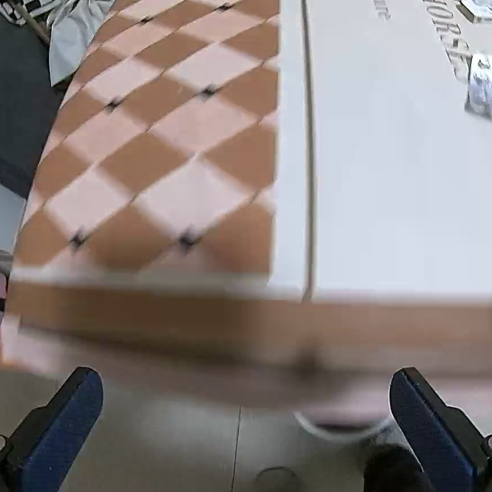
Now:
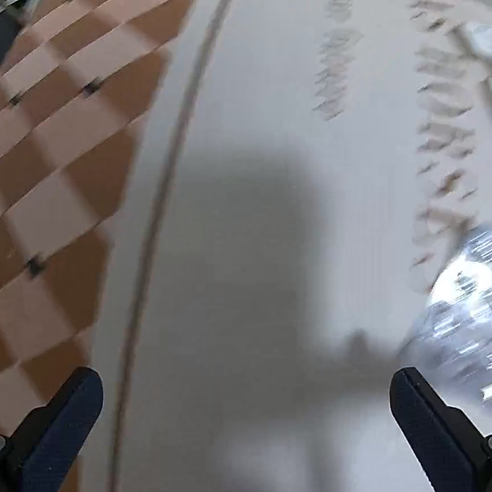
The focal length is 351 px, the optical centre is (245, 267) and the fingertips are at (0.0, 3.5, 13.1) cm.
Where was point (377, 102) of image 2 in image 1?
[406, 14]
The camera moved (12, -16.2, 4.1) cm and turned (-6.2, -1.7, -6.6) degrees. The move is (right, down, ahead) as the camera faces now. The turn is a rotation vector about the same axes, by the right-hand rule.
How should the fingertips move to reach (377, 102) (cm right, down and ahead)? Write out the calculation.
In image 1: (406, 14)
Lens distortion: too large to triangulate
Depth ~ 18.1 cm
Right of the camera ~ 7.8 cm
Down from the camera ~ -9.8 cm
Offset = (right, down, depth) - fingertips = (7.8, -9.8, 18.1) - (0.0, 3.5, 13.1) = (7.8, -13.3, 5.0) cm
Between the fingers? no
